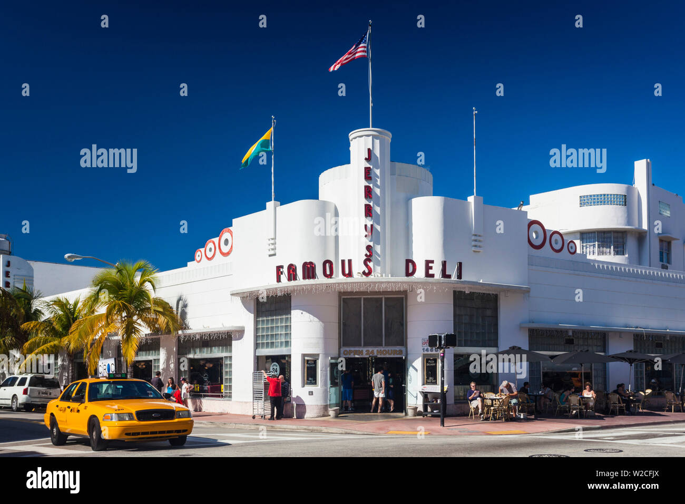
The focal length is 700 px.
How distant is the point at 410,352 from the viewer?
78.6 feet

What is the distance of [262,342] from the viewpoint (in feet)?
85.3

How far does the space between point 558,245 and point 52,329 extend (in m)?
24.8

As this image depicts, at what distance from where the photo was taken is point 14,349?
42.1 m

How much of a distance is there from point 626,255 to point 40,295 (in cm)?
3462

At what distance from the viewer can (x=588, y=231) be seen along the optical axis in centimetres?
3656

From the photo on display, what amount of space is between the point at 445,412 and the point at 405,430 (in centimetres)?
426

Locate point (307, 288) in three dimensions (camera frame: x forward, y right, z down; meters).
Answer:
(23.62, -1.19, 1.23)

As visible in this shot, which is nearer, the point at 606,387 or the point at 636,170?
the point at 606,387

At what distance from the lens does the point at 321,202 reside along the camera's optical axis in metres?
25.0

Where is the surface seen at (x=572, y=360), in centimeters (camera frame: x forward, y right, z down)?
(2434, 805, 381)

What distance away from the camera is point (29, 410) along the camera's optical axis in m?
31.6

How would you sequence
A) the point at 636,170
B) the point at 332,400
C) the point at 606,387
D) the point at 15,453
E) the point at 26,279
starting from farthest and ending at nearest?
1. the point at 26,279
2. the point at 636,170
3. the point at 606,387
4. the point at 332,400
5. the point at 15,453

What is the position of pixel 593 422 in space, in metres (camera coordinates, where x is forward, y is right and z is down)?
(21.80, 7.85, 5.34)

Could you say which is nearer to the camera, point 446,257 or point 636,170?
point 446,257

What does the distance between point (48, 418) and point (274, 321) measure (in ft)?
33.7

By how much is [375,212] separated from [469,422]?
25.2ft

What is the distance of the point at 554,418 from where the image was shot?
2322 centimetres

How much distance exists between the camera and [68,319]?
34781mm

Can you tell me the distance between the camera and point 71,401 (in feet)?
50.6

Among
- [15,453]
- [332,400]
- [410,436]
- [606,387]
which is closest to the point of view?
[15,453]

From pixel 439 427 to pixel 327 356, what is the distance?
202 inches

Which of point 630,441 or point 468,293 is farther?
point 468,293
